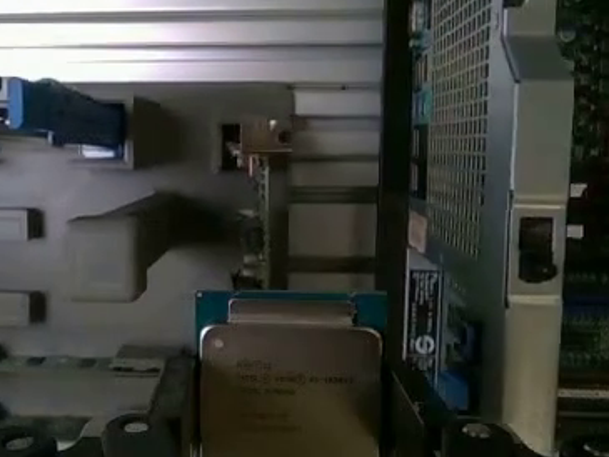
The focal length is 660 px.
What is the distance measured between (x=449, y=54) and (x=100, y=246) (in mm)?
157

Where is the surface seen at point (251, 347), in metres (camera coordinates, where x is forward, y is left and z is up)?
(0.139, 0.011, -0.025)

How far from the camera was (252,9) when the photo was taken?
1.146 ft

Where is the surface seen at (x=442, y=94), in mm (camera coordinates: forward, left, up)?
(280, -58, 57)

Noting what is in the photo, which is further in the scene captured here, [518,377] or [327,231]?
[327,231]

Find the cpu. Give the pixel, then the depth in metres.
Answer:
(289, 404), 0.140 metres

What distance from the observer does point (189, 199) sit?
352 millimetres

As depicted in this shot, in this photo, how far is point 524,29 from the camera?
20.7 cm

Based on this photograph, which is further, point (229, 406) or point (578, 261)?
point (578, 261)

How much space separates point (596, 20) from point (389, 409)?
0.284 meters

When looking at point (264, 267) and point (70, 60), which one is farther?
point (70, 60)

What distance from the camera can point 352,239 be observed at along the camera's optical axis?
1.207 feet

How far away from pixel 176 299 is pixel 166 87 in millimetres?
116

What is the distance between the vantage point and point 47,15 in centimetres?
34.5

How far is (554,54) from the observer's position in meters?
0.202

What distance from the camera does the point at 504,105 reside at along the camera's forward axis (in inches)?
8.01

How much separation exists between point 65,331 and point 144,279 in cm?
15.5

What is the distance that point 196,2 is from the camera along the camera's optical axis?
348 millimetres
